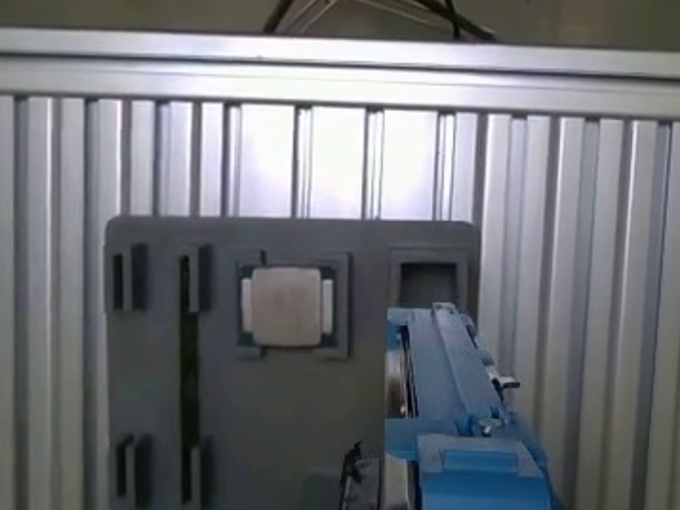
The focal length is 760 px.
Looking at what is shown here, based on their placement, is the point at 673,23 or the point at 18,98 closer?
the point at 18,98

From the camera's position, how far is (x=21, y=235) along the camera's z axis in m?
0.435

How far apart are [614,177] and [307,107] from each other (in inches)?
6.84

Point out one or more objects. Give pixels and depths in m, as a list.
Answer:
- small square chip (286, 305): 0.406 m

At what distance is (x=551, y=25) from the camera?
1175 millimetres

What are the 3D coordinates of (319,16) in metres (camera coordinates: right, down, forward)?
(-0.032, -0.375, 1.192)

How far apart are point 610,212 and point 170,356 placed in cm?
25.7

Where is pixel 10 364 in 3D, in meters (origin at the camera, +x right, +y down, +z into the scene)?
(-0.186, 0.062, 0.437)

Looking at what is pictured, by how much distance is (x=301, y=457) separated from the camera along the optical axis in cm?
42.3

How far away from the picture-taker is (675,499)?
414mm

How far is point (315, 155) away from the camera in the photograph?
42.0 cm

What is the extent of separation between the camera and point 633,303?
41.0 centimetres

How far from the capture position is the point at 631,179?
0.408m

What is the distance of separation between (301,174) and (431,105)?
0.265 ft

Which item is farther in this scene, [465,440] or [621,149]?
[621,149]

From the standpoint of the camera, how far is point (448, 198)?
41.5 centimetres

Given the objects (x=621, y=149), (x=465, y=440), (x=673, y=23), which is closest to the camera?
(x=465, y=440)

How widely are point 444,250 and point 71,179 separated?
0.694 feet
